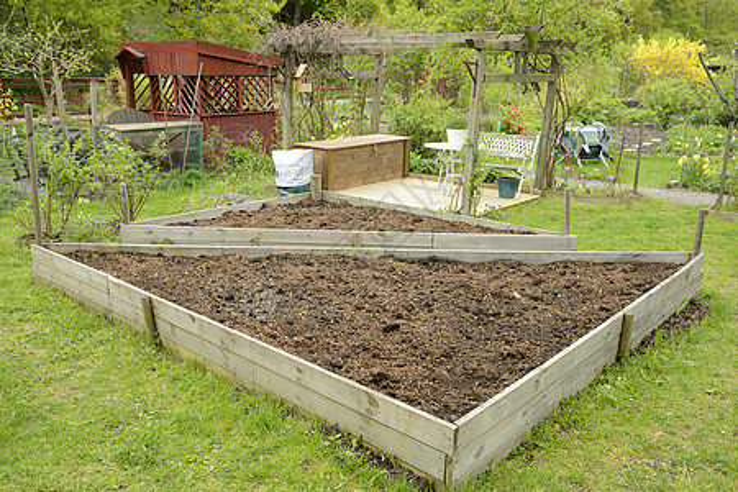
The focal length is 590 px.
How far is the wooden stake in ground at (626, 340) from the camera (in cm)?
390.0
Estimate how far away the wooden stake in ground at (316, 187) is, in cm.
800.8
